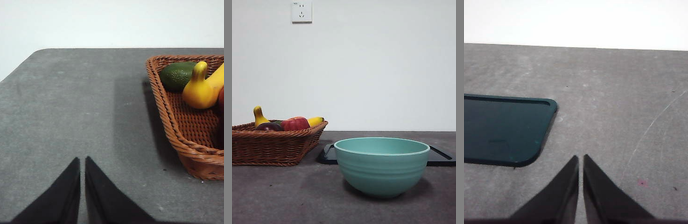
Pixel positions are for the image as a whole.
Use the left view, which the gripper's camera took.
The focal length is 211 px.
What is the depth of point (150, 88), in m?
0.451
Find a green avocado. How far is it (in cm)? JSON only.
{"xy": [178, 75], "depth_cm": 38.2}
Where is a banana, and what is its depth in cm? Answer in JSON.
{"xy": [203, 89], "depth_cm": 30.4}
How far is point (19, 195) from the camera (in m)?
0.243
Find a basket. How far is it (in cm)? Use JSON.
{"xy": [172, 125], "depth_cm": 24.0}
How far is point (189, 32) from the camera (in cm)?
67.0
